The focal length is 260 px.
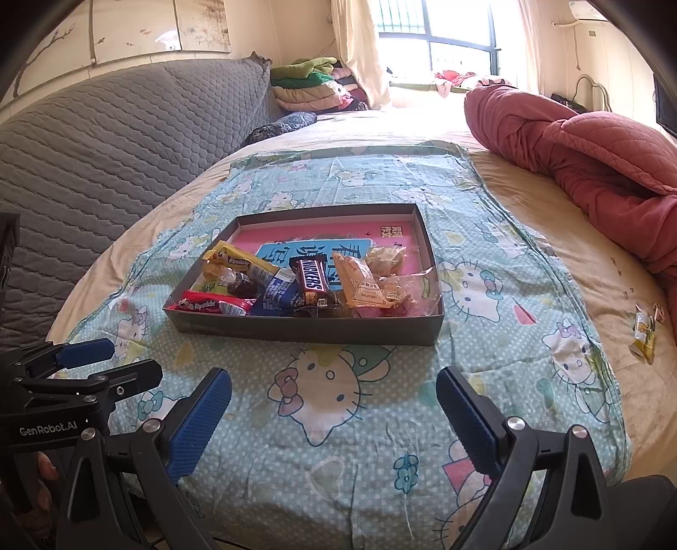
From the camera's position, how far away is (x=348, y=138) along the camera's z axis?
0.834 metres

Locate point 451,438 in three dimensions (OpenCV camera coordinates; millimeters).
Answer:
(85, 105, 157)

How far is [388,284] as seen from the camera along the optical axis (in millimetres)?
234

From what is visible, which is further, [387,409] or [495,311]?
[495,311]

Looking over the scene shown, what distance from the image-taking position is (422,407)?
0.182 metres

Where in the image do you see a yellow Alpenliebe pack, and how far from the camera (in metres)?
(237, 262), 0.305 metres

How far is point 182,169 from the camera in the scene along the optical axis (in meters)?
0.759

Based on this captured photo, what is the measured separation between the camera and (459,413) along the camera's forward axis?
8.6cm

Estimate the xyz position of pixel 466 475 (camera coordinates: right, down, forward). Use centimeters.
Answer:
(9.2, 12.7, 13.4)

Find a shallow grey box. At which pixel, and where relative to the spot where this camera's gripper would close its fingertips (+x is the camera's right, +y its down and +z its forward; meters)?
(305, 332), offset (-0.029, -0.003, 0.108)

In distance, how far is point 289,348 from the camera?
0.245m

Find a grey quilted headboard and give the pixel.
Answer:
[106,148]

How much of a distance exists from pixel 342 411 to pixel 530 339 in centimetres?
19.7

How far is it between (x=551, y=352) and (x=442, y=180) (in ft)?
1.444

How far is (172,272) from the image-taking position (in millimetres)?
373

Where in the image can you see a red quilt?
[593, 140]

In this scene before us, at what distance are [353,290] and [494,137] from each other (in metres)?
0.734

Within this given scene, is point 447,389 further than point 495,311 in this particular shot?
No

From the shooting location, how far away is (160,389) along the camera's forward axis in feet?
0.699

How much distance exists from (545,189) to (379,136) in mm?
599

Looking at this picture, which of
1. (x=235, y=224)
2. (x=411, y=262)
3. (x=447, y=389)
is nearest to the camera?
(x=447, y=389)

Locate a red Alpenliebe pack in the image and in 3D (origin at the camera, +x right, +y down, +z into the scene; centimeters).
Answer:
(212, 306), at (-13.5, 1.1, 26.3)

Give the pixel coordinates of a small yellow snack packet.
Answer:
[643, 334]
